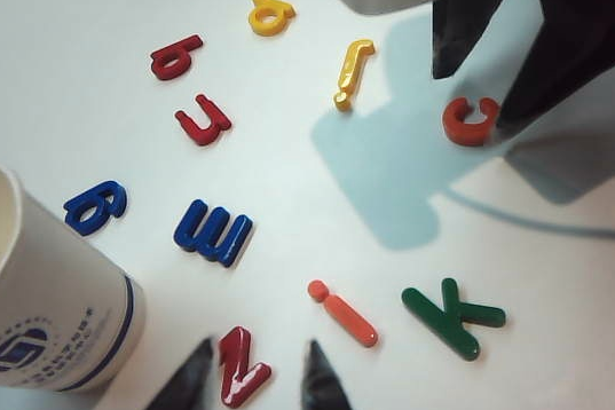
Operator: Relative to the gripper, how far over to the left or right is the blue logo located at <18, 349>? Use centimetres. Positive means right.
Robot: -8
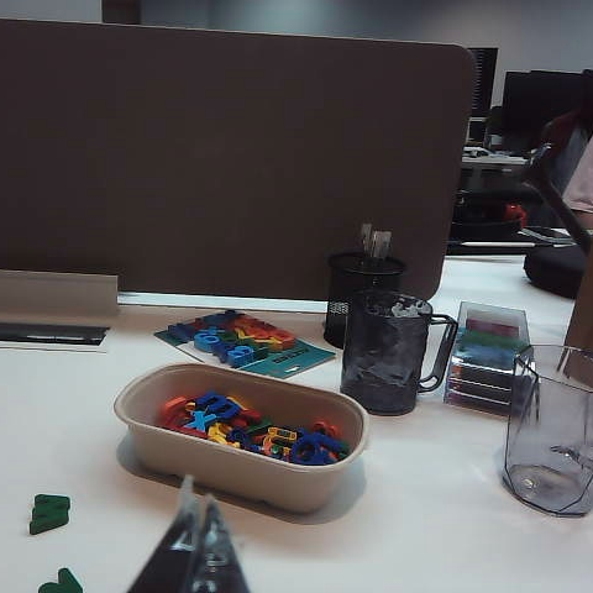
Operator: Relative to the gripper, how far over to the left or right is the dark mug located at <387, 352>? Use centimetres. Positive means right.
Robot: 12
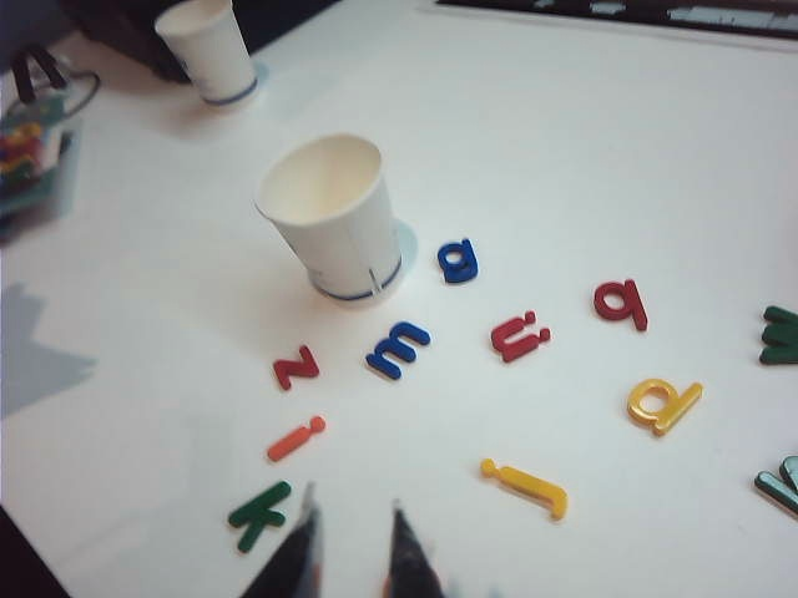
Operator: Relative to the gripper, how far over to the left or right is the cup located at <331, 219>? Use centimetres. Positive means right.
Robot: -3
